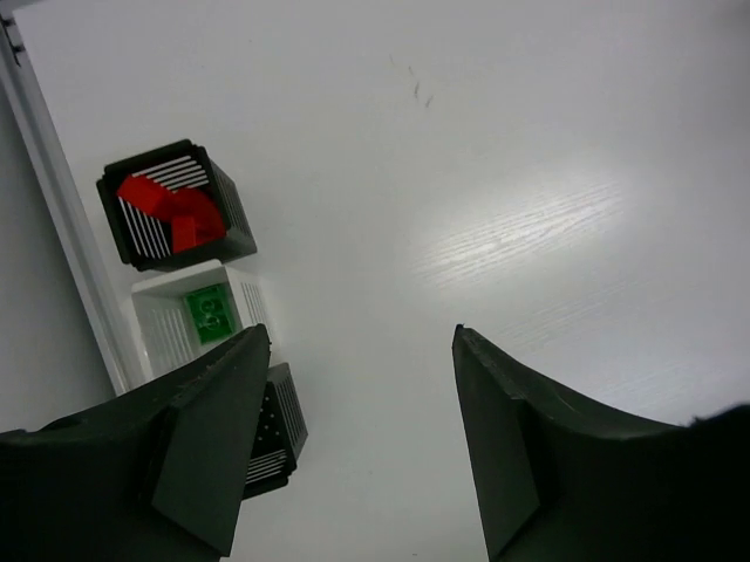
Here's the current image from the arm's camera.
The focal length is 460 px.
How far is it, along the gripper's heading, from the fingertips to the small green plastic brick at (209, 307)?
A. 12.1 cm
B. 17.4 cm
B. 17.4 cm
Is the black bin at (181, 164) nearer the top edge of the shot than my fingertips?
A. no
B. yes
B. yes
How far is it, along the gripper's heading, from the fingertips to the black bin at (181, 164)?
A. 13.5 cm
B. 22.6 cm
B. 22.6 cm
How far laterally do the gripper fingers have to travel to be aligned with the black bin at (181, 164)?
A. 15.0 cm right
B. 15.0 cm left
B. 15.0 cm left
